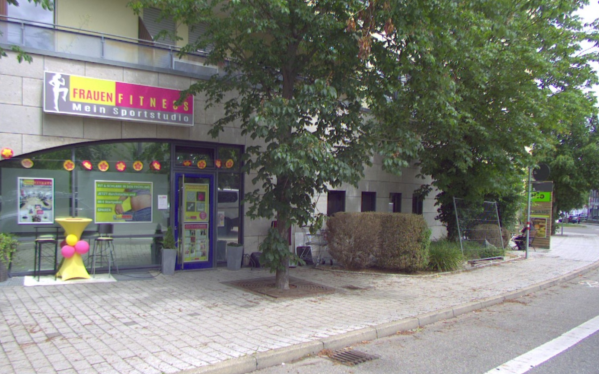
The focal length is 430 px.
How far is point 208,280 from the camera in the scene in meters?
8.34

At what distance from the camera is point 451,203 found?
14.1 meters

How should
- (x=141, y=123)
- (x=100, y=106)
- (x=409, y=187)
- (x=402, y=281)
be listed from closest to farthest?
(x=100, y=106) → (x=141, y=123) → (x=402, y=281) → (x=409, y=187)

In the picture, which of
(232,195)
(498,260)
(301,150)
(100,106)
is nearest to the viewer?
(301,150)

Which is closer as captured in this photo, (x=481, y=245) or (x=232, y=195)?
(x=232, y=195)

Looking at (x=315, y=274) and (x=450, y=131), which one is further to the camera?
(x=450, y=131)

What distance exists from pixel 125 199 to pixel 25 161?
2036 millimetres

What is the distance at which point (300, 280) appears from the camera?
898 cm

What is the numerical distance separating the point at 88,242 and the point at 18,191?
1613mm

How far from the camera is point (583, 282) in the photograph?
35.2 ft

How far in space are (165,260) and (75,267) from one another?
1782 mm

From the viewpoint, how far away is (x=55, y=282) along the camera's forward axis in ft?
24.0

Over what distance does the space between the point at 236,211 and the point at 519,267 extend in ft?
26.8

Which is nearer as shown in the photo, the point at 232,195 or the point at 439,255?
the point at 232,195

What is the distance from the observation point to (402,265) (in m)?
10.6

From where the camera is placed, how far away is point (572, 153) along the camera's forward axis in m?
30.6

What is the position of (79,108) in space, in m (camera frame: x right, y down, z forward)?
(-4.31, -1.49, 8.08)

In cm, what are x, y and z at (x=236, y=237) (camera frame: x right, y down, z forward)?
(-158, 122, 1055)

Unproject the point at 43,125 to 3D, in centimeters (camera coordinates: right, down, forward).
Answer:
(-497, -115, 793)

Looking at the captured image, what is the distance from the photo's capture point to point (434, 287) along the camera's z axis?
9.00 m

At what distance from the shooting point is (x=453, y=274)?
1088 centimetres

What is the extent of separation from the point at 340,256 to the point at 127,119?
19.2ft

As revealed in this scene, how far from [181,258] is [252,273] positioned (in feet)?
5.49
